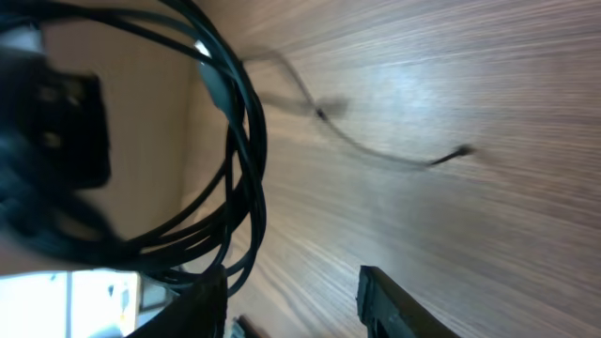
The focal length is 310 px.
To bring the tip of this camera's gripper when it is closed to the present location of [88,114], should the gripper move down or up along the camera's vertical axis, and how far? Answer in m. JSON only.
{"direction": "up", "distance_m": 0.065}

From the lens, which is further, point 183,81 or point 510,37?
point 183,81

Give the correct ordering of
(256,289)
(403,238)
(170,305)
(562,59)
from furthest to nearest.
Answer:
(256,289), (403,238), (562,59), (170,305)

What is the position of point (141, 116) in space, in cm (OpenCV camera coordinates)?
(-39.6, -13.0, 76.8)

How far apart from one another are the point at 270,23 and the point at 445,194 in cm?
40.0

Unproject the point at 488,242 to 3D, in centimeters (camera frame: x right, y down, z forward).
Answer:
(15.9, 6.2, 25.2)

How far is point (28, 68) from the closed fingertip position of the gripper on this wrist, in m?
0.137

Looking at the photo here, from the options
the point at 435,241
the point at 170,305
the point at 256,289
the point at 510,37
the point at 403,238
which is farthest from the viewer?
the point at 256,289

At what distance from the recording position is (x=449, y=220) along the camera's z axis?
0.277 metres

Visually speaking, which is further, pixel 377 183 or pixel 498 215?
pixel 377 183

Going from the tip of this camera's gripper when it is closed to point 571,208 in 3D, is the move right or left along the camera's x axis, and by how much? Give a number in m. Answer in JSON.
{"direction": "right", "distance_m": 0.192}

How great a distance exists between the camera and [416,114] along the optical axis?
0.304m

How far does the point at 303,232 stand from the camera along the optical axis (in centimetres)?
44.2

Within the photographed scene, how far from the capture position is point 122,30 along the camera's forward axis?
705mm

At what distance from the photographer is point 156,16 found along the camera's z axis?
2.409 feet

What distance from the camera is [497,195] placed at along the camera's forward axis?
24.7 cm

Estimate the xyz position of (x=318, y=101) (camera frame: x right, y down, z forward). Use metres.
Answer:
(0.029, -0.091, 0.418)

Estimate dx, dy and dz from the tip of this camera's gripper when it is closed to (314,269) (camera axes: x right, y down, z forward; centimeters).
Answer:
(2.3, 10.7, 32.9)

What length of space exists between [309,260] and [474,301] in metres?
0.220

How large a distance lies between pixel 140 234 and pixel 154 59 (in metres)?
0.465

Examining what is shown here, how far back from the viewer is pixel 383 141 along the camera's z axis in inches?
13.15

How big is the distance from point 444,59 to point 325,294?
31.3 cm

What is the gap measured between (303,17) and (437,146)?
0.284m

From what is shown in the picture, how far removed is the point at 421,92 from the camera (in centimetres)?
30.0

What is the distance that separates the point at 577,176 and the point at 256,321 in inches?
19.99

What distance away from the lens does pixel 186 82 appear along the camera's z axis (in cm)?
81.7

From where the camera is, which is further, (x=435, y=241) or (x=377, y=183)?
(x=377, y=183)
